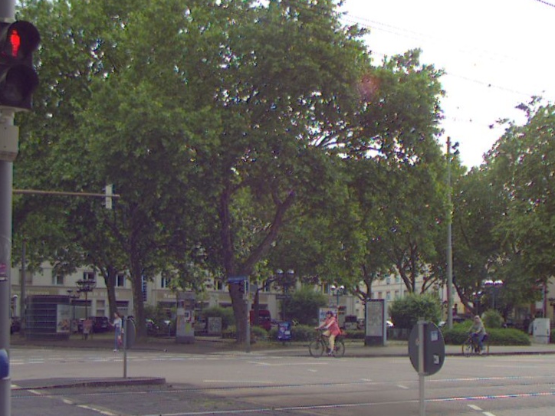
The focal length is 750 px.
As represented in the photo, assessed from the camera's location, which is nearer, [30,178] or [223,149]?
[223,149]

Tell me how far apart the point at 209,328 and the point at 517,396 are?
42821mm

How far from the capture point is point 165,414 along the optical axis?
398 inches

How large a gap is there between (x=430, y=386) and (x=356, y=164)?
23.3m

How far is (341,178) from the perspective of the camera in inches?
1483

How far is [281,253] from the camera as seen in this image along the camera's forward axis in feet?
229

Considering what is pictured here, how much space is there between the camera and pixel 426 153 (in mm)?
40056

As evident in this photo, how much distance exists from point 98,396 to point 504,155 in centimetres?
7126

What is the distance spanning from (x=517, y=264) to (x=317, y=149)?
45.2 m

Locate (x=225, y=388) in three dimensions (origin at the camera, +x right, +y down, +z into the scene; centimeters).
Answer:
(-97, 324, 1385)

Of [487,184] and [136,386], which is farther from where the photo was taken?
[487,184]

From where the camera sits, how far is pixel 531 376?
1781cm

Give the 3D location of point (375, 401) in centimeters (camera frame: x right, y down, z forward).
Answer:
(159, 305, 1238)

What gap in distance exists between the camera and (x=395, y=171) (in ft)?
133

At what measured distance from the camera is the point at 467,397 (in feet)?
42.4

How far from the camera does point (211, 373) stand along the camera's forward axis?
17.1 metres

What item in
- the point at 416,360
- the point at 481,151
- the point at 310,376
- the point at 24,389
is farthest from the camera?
the point at 481,151

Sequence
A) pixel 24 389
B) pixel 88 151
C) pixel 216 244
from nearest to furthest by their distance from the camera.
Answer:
pixel 24 389, pixel 88 151, pixel 216 244

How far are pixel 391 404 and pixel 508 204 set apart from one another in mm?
65431

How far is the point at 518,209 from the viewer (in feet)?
243

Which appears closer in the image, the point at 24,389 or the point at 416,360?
the point at 416,360

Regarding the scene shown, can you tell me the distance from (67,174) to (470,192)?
5179cm

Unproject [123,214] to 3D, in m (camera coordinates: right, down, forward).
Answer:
(-10.69, 0.42, 51.69)
